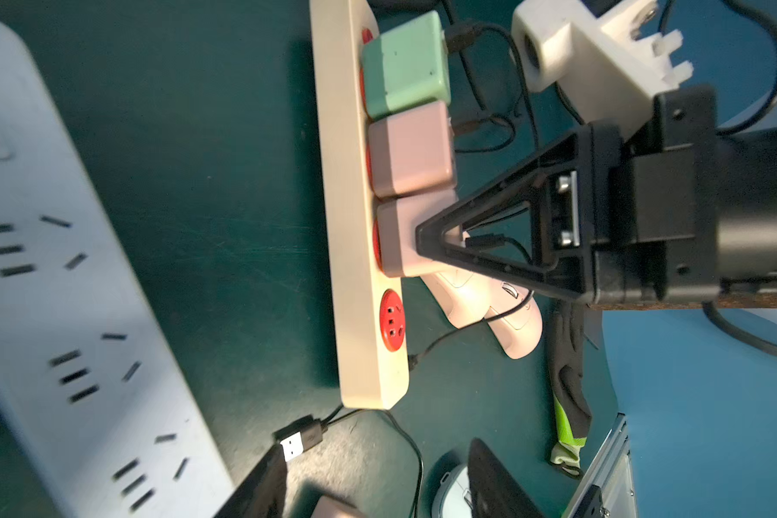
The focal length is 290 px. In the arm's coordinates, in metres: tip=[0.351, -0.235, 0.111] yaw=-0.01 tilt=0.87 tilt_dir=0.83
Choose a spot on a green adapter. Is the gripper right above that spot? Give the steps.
Green adapter: at (405, 63)
Spot straight below the gripper: (276, 391)
Gap right in the image ≈ 0.033 m
Gap up in the image ≈ 0.162 m
Image right, in the arm's axes = (cos(yaw), sin(yaw)) = (cos(-0.01), sin(-0.01)) = (1.000, -0.010)
Image up, in the arm's axes = (-sin(yaw), cos(yaw)) = (0.010, 1.000)
Move = gap right × image right + gap up × image up = 0.033 × (1.000, -0.010) + 0.162 × (0.010, 1.000) = (0.035, 0.162) m
Target = tip + move = (0.351, -0.235) + (0.035, 0.162) = (0.386, -0.073) m
Length of the move = √(0.035² + 0.162²) = 0.166 m
Lined up (within 0.02 m)? 0.166 ≥ 0.02, so no
